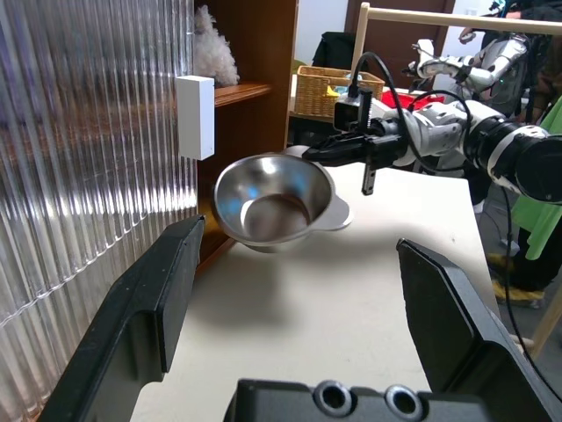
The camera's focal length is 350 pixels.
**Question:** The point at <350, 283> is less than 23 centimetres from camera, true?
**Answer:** No

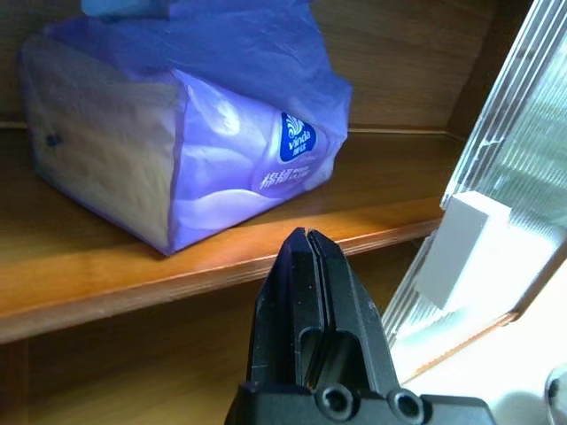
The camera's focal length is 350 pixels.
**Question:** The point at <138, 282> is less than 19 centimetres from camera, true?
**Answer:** Yes

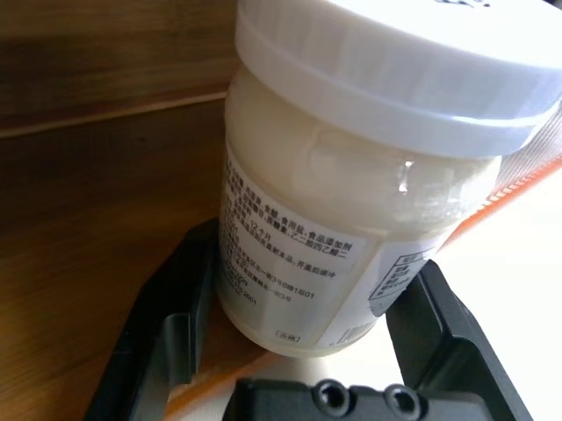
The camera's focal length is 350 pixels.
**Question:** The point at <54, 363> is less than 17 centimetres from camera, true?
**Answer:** Yes

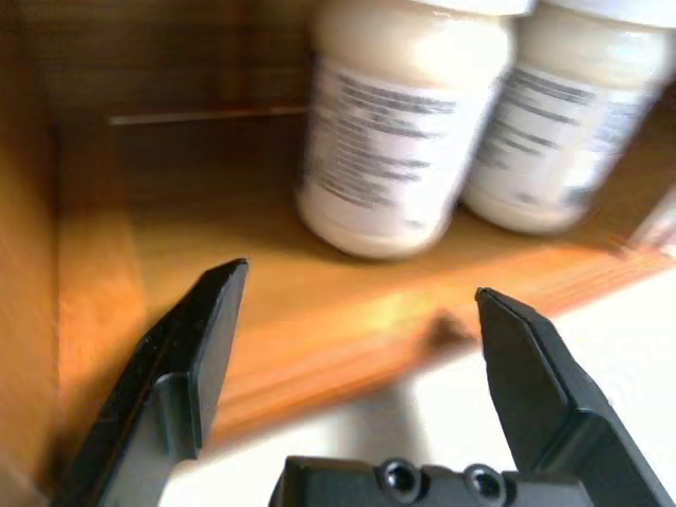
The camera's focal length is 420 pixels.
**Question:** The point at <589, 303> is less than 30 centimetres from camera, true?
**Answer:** Yes

